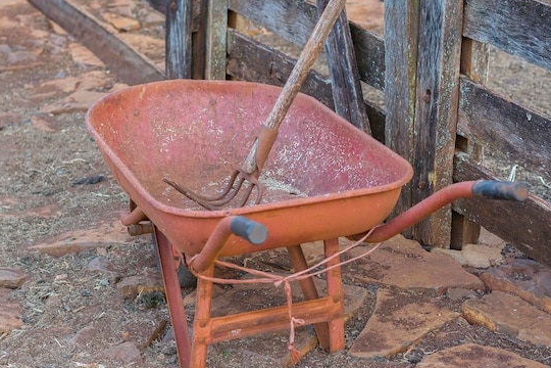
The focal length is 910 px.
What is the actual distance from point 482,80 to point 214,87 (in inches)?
43.2

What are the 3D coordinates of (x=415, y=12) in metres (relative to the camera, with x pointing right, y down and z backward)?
(0.57, -0.70, -3.71)

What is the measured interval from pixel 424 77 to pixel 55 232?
1895 mm

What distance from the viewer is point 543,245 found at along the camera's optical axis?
3.47 metres

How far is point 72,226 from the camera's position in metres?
4.40

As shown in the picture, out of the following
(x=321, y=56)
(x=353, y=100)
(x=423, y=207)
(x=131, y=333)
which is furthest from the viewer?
(x=321, y=56)

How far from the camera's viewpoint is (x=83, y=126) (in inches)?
230

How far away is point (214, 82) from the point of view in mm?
3716

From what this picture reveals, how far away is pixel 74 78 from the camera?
6.80 meters

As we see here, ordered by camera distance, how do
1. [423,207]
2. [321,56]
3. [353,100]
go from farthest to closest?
[321,56] → [353,100] → [423,207]

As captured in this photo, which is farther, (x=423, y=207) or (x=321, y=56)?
(x=321, y=56)

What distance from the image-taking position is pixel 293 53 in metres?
6.79

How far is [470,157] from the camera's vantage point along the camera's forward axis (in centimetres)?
380

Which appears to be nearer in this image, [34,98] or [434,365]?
[434,365]

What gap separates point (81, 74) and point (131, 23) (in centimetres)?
98

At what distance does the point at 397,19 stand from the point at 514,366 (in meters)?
1.48

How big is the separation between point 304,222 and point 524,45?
1.20 metres

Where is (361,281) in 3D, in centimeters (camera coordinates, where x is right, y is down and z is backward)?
(36, 41, -378)

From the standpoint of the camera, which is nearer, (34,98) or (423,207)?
(423,207)

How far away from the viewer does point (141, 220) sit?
3536mm

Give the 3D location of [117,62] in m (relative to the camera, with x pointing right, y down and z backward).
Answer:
(-1.08, -0.83, -6.22)

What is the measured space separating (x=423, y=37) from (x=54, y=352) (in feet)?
6.24

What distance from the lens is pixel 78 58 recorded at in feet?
23.6
